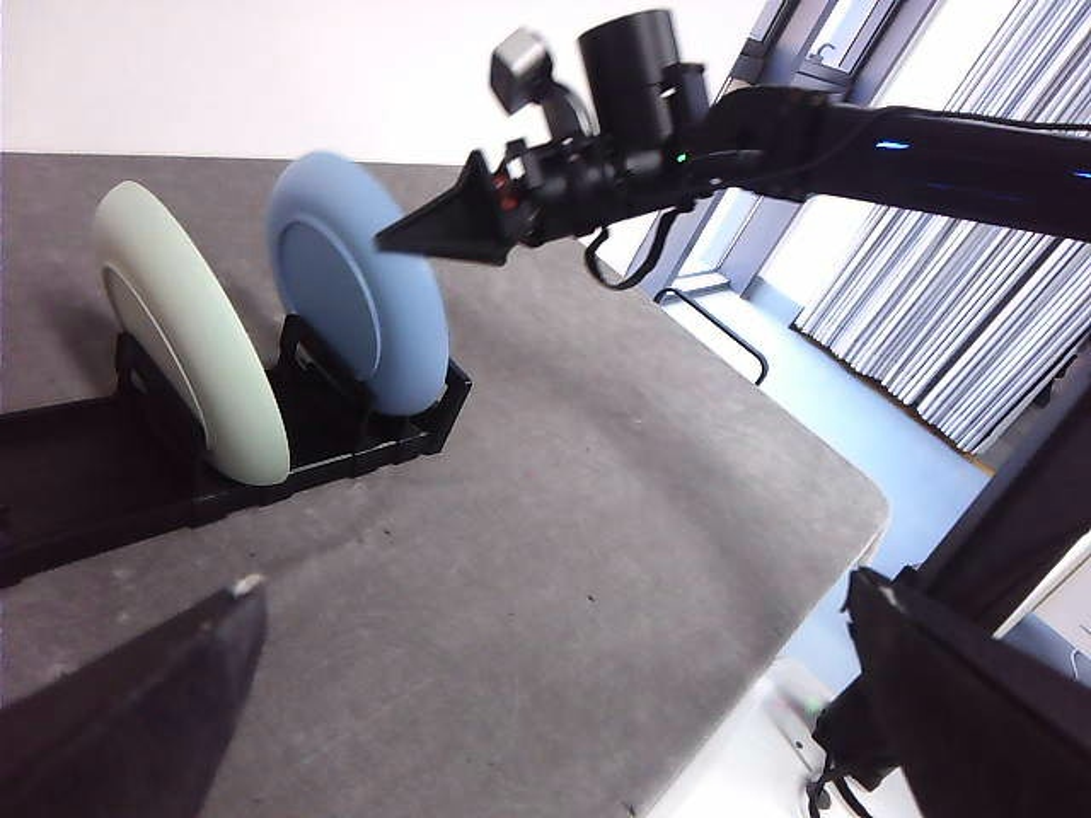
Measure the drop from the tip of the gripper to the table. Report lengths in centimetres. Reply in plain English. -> The drop is 33.2 cm.
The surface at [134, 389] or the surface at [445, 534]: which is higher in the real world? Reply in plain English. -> The surface at [134, 389] is higher.
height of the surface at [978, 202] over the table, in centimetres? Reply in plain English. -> Its height is 37.6 cm.
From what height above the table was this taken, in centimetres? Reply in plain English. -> The camera is at 41.8 cm.
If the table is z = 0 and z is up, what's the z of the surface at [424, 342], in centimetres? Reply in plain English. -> It's 15.0 cm up.
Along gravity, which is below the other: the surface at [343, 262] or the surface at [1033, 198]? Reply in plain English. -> The surface at [343, 262] is lower.
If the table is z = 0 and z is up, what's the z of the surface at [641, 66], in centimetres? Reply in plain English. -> It's 35.0 cm up.
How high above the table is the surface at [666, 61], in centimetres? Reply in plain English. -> It's 35.6 cm up.
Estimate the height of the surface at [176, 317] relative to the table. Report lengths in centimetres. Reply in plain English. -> It's 16.4 cm up.
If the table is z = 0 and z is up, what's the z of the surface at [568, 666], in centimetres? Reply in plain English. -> It's 0.0 cm up.
